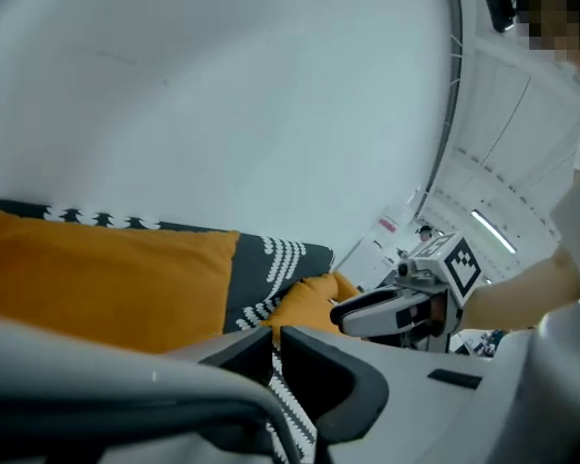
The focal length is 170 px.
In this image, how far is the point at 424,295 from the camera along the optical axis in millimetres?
156

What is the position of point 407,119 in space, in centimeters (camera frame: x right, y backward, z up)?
(75.4, -86.1, 72.1)

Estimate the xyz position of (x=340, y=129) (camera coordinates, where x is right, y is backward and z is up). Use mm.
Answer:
(190, -570, 381)

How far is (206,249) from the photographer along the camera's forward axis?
29.1 cm

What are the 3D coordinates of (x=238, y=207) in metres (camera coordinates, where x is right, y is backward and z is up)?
(-0.154, -0.489, 0.075)

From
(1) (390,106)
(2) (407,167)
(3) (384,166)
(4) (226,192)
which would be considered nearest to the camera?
(4) (226,192)

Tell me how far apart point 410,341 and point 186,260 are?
1.149 feet

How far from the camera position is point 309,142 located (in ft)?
1.701

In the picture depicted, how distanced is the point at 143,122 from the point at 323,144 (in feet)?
1.737

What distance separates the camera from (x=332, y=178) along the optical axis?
733 mm

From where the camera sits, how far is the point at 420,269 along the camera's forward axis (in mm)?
194

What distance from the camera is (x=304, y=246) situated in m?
0.840

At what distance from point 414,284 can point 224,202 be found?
0.453 metres

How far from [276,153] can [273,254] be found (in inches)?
13.89

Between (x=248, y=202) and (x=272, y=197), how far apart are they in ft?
0.313

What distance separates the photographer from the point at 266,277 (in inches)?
25.05

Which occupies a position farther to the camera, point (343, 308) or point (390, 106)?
point (390, 106)

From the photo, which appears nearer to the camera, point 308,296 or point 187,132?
point 187,132

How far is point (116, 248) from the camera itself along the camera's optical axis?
6.78 inches

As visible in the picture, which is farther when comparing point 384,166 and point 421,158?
point 421,158

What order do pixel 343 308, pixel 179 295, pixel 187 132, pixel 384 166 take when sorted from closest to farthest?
1. pixel 343 308
2. pixel 179 295
3. pixel 187 132
4. pixel 384 166

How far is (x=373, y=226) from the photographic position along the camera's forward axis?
5.528 feet

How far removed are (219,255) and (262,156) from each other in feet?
0.959
